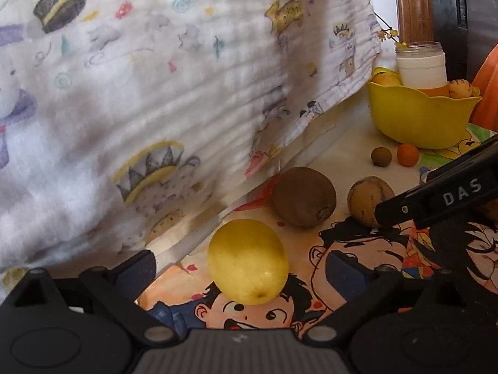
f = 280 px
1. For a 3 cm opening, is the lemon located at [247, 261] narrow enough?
no
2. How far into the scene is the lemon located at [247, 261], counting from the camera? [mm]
168 mm
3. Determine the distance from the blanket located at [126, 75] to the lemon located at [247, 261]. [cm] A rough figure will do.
13 cm
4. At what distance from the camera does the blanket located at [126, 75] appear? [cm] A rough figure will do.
9 cm
